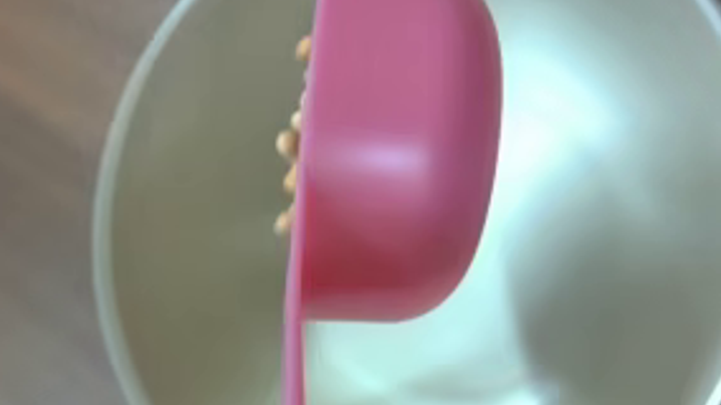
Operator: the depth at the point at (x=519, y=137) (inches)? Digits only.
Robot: 10
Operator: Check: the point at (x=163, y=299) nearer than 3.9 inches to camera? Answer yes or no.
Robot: No.
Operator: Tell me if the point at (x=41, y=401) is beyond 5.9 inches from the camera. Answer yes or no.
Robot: Yes.
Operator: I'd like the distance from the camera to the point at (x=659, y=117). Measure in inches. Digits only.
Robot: 8
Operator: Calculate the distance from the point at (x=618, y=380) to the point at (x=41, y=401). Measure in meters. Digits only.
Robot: 0.26
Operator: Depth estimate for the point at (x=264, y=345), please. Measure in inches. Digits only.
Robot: 10
